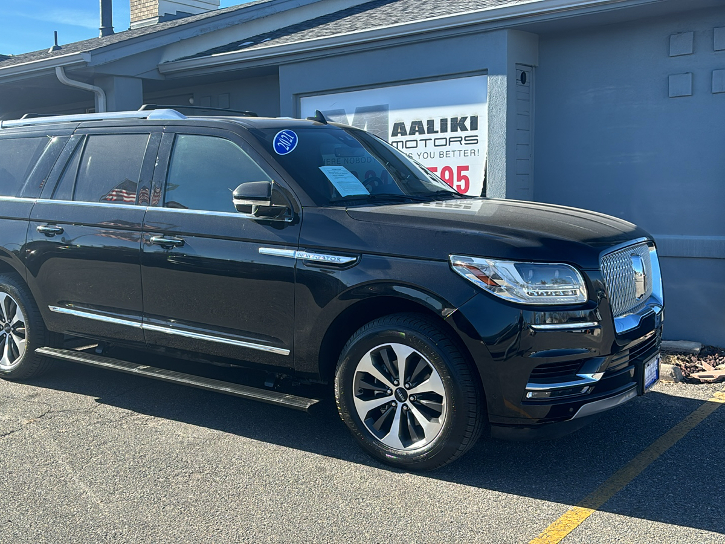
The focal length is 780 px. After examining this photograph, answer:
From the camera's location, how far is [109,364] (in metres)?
5.32

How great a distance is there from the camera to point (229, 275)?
15.6 feet

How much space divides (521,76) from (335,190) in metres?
4.19

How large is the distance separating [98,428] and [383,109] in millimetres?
5392

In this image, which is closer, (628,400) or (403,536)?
(403,536)

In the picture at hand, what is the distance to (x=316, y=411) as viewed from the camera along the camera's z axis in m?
4.79

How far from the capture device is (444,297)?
409cm

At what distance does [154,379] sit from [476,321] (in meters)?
2.42

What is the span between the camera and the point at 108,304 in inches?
210

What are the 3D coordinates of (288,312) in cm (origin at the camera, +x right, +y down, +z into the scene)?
(-44, 24, 458)

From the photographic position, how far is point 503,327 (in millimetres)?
3956

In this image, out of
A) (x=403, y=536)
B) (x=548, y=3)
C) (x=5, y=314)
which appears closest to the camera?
(x=403, y=536)

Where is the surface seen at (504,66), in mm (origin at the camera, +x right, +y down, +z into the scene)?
(1426, -2068, 7957)

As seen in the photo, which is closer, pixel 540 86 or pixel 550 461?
pixel 550 461

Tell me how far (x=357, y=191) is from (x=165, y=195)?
1303mm

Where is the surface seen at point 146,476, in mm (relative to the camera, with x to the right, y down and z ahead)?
(-1179, 1117, 4207)

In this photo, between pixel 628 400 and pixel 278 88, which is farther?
pixel 278 88

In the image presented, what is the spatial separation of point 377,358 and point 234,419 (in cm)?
142

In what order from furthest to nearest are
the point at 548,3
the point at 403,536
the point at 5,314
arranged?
1. the point at 548,3
2. the point at 5,314
3. the point at 403,536

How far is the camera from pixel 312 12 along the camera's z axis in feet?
36.5

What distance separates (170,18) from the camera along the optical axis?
16.6m

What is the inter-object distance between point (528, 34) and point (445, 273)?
16.4 ft

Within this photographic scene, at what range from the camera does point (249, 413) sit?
5373 mm
